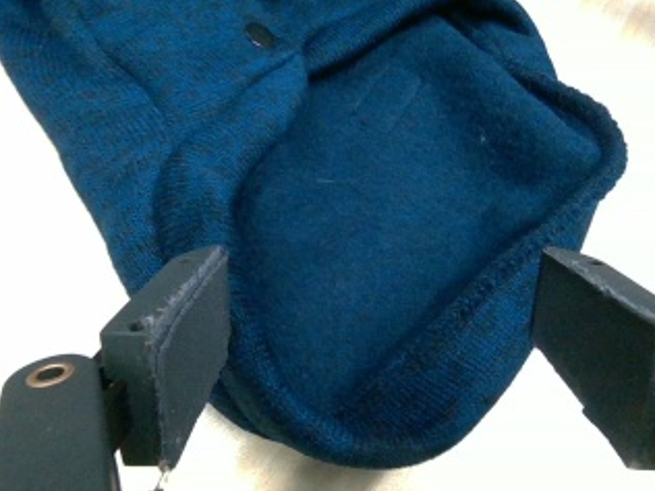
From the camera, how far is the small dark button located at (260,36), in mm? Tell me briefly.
The range from the camera to the small dark button located at (260,36) is 200 mm.
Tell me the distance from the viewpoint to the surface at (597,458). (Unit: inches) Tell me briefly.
The surface at (597,458) is at a depth of 5.3 in.
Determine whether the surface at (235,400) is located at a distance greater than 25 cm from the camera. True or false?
false
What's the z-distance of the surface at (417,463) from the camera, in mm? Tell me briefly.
In this image, the depth of the surface at (417,463) is roughly 109 mm.
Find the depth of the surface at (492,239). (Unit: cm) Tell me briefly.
In this image, the depth of the surface at (492,239) is roughly 16.6 cm.
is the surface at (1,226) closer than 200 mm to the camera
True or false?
true
